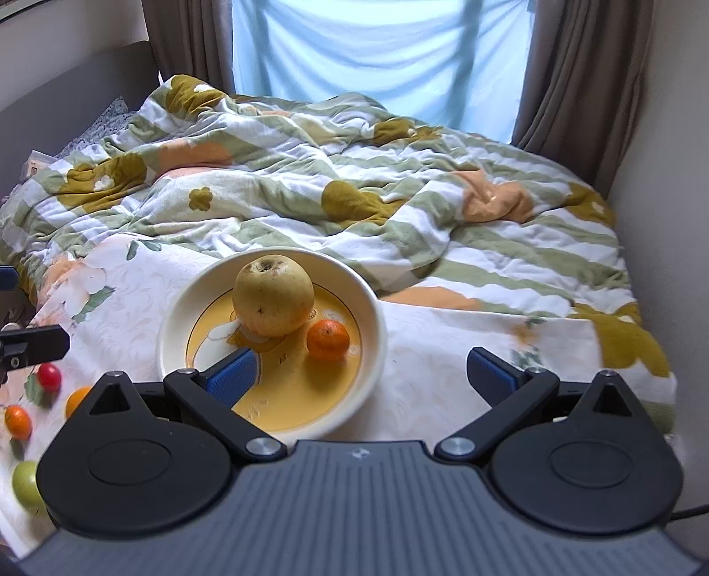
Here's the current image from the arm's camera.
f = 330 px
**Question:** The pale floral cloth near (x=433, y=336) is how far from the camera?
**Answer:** around 29.3 cm

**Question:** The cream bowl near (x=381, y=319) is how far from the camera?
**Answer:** around 26.0 cm

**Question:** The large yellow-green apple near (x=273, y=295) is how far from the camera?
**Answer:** around 24.4 cm

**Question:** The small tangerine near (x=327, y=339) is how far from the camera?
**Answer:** around 24.9 cm

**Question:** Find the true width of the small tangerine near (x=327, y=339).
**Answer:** around 3.5 cm

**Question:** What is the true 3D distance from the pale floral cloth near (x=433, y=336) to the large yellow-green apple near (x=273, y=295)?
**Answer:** around 14.7 cm

